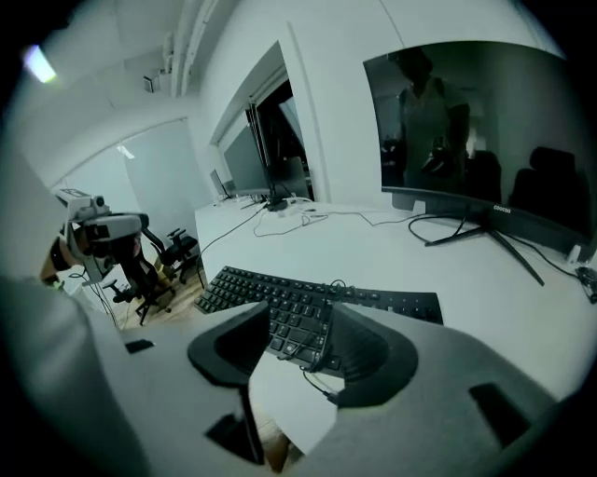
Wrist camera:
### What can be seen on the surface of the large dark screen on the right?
It shows a dim reflection of a standing person and some dark chairs.

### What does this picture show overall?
A fisheye view from a gripper's camera looks over a white desk in an office, with computer equipment on it and a robot arm off to the left.

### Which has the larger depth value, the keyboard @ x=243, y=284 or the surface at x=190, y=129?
the surface at x=190, y=129

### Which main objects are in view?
Monitors, keyboards, cables, a white desk, office chairs, a robot arm and gripper jaws.

